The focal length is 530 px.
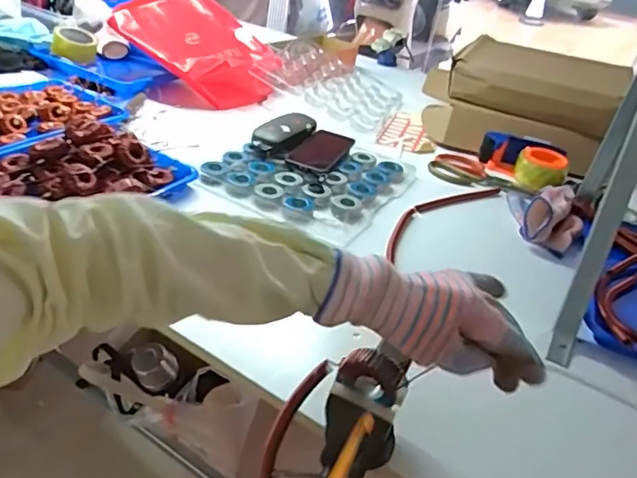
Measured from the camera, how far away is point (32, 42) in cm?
116.5

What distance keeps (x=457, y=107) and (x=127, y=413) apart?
88.5 centimetres

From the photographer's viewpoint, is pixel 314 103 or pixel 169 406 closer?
pixel 169 406

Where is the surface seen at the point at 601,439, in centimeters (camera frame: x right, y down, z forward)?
(29.5, 20.9, 57.5)

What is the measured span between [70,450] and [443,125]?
107.0cm

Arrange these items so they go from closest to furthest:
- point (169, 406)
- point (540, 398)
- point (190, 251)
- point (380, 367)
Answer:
point (190, 251), point (380, 367), point (540, 398), point (169, 406)

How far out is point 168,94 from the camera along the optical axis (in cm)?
113.5

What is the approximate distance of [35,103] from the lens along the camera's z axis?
93.0cm

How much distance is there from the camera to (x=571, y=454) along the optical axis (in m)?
0.587

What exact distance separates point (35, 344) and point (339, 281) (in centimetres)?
19.5

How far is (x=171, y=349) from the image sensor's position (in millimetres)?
1066

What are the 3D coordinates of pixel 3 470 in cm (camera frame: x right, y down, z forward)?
(-68.4, 50.3, 110.0)

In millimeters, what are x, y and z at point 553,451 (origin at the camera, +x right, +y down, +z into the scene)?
(257, 233, 599)

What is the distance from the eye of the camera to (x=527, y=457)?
61.1 cm

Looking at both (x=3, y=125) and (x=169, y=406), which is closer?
(x=3, y=125)

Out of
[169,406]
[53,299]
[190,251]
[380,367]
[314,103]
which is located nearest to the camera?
[53,299]

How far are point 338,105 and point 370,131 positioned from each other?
0.093 meters

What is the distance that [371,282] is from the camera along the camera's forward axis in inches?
14.44

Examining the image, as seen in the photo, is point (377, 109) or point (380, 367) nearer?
point (380, 367)

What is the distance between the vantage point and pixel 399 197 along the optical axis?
88.7 centimetres

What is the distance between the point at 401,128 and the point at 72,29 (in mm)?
785

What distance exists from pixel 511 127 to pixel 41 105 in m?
0.880

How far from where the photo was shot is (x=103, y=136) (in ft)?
2.592
